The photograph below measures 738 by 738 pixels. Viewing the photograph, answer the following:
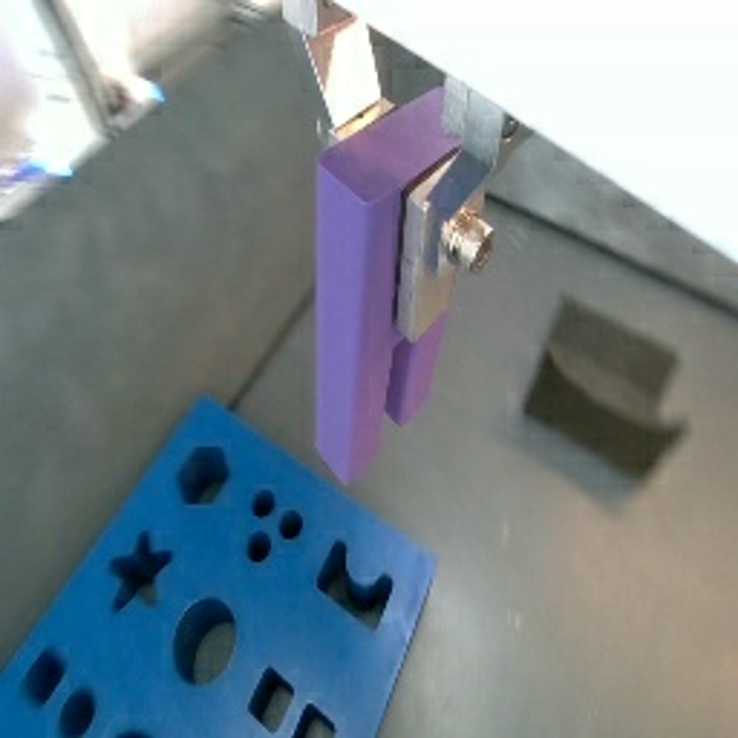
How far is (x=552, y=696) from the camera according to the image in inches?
13.32

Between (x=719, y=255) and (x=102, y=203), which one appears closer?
(x=102, y=203)

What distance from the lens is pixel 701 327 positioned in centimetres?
50.8

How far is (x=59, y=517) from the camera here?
350 mm

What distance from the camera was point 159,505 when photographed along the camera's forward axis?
35.5 centimetres

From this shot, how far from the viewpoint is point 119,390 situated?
384 millimetres

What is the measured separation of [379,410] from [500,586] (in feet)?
0.836

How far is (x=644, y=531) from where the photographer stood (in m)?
0.397

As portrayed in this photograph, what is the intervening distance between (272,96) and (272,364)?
224 millimetres

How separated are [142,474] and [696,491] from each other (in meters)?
0.505

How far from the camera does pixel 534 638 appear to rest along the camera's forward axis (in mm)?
357

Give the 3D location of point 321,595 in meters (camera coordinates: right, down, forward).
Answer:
(-0.028, 0.120, 0.324)

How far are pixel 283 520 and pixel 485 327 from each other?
28.2 centimetres

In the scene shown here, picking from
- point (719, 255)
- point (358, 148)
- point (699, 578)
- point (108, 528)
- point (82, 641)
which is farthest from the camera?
point (719, 255)

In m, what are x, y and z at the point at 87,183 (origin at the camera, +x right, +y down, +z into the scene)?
(-0.233, -0.121, 0.382)

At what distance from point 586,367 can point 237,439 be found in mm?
358

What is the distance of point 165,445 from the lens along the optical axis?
0.380 metres

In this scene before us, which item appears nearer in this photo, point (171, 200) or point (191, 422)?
point (191, 422)

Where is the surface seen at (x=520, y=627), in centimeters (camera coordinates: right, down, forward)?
(12.9, 15.4, 36.1)

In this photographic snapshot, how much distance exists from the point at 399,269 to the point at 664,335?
0.493m

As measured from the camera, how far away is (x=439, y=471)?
0.426 meters

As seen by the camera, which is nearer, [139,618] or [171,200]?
[139,618]

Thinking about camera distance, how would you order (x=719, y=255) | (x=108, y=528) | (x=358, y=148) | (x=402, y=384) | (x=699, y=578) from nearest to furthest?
1. (x=358, y=148)
2. (x=402, y=384)
3. (x=108, y=528)
4. (x=699, y=578)
5. (x=719, y=255)
